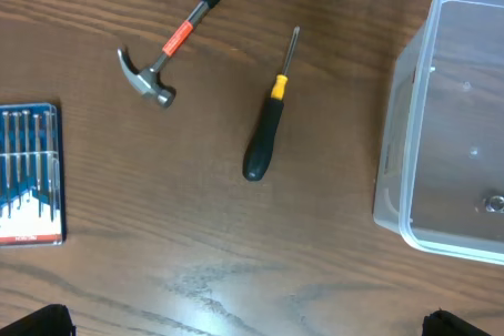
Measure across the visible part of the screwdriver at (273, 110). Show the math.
True size ≈ 14.6 cm
Opposite edges: (250, 179), (299, 33)
Size in pixels = √((299 - 250)² + (179 - 33)²) = 154 px
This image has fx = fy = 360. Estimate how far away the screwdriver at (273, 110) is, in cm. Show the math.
Distance = focal length · true size / size in pixels = 360 · 14.6 / 154 = 34.1 cm
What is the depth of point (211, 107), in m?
0.338
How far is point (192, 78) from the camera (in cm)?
33.8
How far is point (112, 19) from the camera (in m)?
0.340
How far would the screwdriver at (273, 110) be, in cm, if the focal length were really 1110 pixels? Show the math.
Distance = focal length · true size / size in pixels = 1110 · 14.6 / 154 = 105.2 cm
